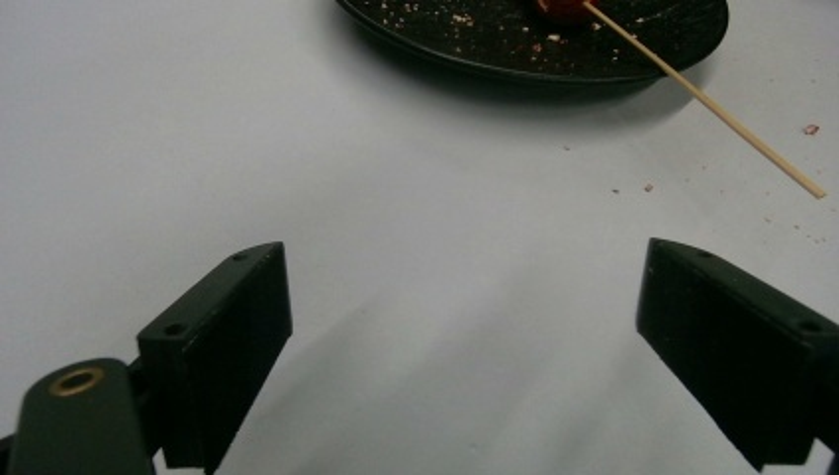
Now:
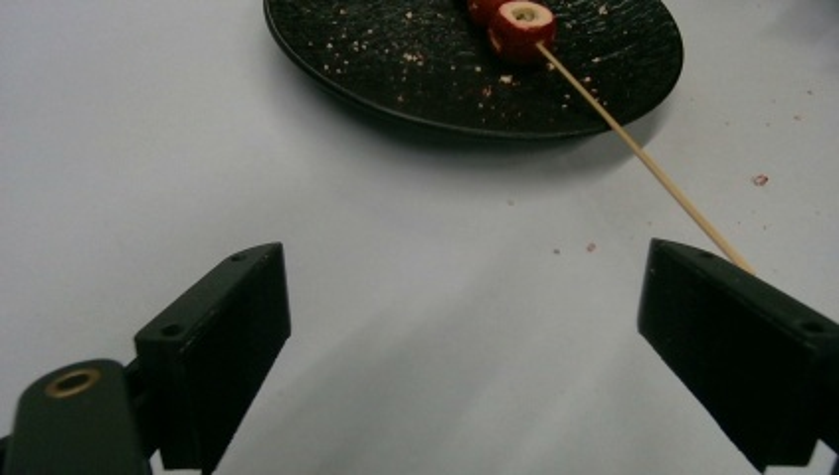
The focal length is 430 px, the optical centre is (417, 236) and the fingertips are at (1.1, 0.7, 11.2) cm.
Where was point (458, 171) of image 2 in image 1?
[512, 121]
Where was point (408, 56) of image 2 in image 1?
[458, 17]
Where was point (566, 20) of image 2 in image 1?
out of view
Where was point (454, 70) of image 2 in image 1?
[502, 30]
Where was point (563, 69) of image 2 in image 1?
[612, 23]
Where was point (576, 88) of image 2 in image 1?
[627, 39]
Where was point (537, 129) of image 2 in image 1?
[593, 75]
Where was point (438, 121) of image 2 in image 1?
[497, 66]
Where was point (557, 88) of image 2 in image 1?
[604, 44]
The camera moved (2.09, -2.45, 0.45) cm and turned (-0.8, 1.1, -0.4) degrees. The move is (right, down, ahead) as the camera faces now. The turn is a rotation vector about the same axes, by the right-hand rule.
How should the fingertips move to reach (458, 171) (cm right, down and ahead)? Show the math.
Match in image 1: (512, 121)
Lens distortion: small
Corrected for the turn = (512, 121) rotated by (0.8, -1.1, 0.4) degrees = (505, 116)
Shift in y = 116 − 171 = -55 px
Pixels from centre = 116 − 236 = -120 px
Depth = (focal length × move down − pixels from centre × move ahead) ÷ shift = (430 × (-2.45) − (-120) × 0.45) ÷ (-55) = (-1053.5 − (-54)) ÷ (-55) = -999.5 ÷ (-55) = 18.2 cm
Right of the camera = (x − centre x) × depth ÷ focal length = (458 − 417) × 18.2 ÷ 430 = 1.7 cm
Down from the camera = (y − centre y) × depth ÷ focal length = (171 − 236) × 18.2 ÷ 430 = -2.8 cm
Offset = (right, down, depth) − fingertips = (1.7, -2.8, 18.2) − (1.1, 0.7, 11.2) = (0.6, -3.5, 7.0) cm
Between the fingers? no
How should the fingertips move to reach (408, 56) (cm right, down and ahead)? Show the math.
Match in image 1: (458, 17)
Lens distortion: small
Corrected for the turn = (458, 17) rotated by (0.8, -1.1, 0.4) degrees = (452, 10)
Shift in y = 10 − 56 = -46 px
Pixels from centre = 10 − 236 = -226 px
Depth = (focal length × move down − pixels from centre × move ahead) ÷ shift = (430 × (-2.45) − (-226) × 0.45) ÷ (-46) = (-1053.5 − (-101.7)) ÷ (-46) = -951.8 ÷ (-46) = 20.7 cm
Right of the camera = (x − centre x) × depth ÷ focal length = (408 − 417) × 20.7 ÷ 430 = -0.4 cm
Down from the camera = (y − centre y) × depth ÷ focal length = (56 − 236) × 20.7 ÷ 430 = -8.7 cm
Offset = (right, down, depth) − fingertips = (-0.4, -8.7, 20.7) − (1.1, 0.7, 11.2) = (-1.5, -9.4, 9.5) cm
Between the fingers? no
